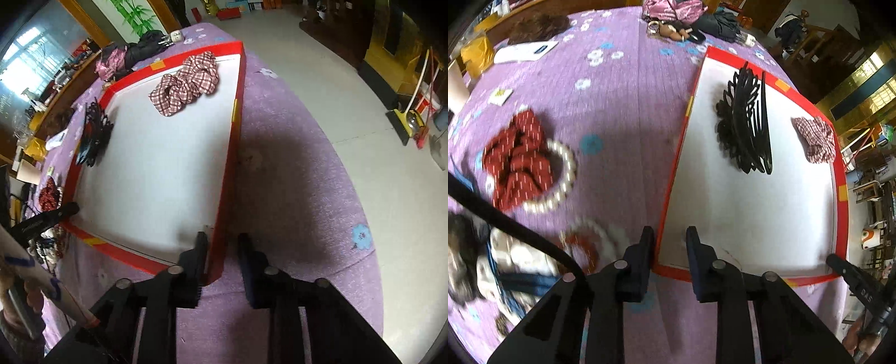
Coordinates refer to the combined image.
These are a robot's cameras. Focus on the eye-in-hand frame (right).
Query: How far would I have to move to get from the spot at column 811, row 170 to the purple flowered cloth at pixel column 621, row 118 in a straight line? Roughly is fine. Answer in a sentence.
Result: I'd say 247mm.
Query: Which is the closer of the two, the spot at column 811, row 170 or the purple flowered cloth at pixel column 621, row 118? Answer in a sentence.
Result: The purple flowered cloth at pixel column 621, row 118 is in front.
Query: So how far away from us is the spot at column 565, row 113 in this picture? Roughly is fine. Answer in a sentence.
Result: I'd say 141mm.
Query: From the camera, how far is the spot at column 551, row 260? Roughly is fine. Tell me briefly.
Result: Approximately 90mm.
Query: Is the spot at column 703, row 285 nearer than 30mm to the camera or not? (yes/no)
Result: no
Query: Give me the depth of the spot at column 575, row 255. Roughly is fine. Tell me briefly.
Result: Estimated at 111mm.
